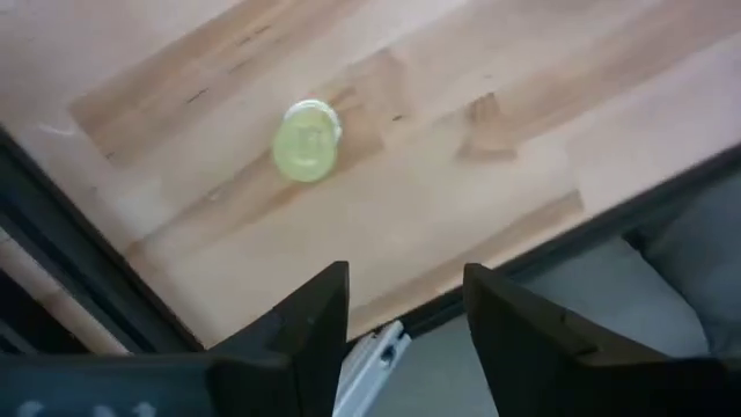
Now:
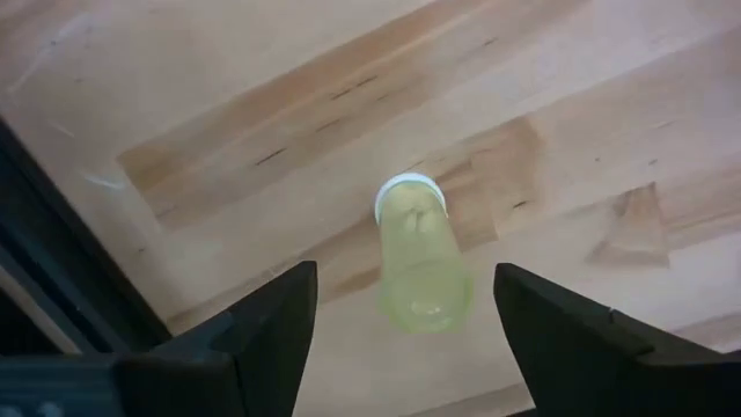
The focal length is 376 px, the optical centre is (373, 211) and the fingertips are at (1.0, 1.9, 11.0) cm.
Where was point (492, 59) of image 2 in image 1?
[354, 6]
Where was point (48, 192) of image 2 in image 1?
[11, 146]
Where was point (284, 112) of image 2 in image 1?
[201, 59]
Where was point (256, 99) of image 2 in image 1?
[177, 49]
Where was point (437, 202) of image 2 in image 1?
[332, 122]
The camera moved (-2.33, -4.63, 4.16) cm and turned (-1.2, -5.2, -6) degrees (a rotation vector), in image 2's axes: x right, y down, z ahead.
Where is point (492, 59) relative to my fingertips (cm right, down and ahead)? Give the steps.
Same point in image 1: (354, 6)
Lens distortion: small
With the camera's turn undone = (354, 6) rotated by (1.2, 5.2, 6) degrees = (410, -4)
Disparity in x = 410 - 492 = -82 px
Pixels from centre = 410 - 373 = 37 px
Depth = (focal length * move right - pixels from centre * move ahead) / disparity = (376 * (-2.33) - 37 * 4.16) / (-82) = (-876.08 - 153.92) / (-82) = -1030 / (-82) = 12.6 cm
Right of the camera = (x - centre x) * depth / focal length = (492 - 373) * 12.6 / 376 = 4.0 cm
Down from the camera = (y - centre y) * depth / focal length = (59 - 211) * 12.6 / 376 = -5.1 cm
Offset = (right, down, depth) - fingertips = (4.0, -5.1, 12.6) - (1.0, 1.9, 11.0) = (3.0, -7.0, 1.6) cm
Between the fingers? no
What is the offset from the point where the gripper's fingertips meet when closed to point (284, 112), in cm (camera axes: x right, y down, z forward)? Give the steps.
Same point in image 1: (201, 59)
Lens distortion: small
With the camera's turn undone = (201, 59) rotated by (1.2, 5.2, 6) degrees = (256, 40)
Disparity in y = 40 - 112 = -72 px
Pixels from centre = 40 - 211 = -171 px
Depth = (focal length * move down - pixels from centre * move ahead) / disparity = (376 * (-4.63) - (-171) * 4.16) / (-72) = (-1740.88 - (-711.36)) / (-72) = -1029.52 / (-72) = 14.3 cm
Right of the camera = (x - centre x) * depth / focal length = (284 - 373) * 14.3 / 376 = -3.4 cm
Down from the camera = (y - centre y) * depth / focal length = (112 - 211) * 14.3 / 376 = -3.8 cm
Offset = (right, down, depth) - fingertips = (-3.4, -3.8, 14.3) - (1.0, 1.9, 11.0) = (-4.4, -5.7, 3.3) cm
Between the fingers? no
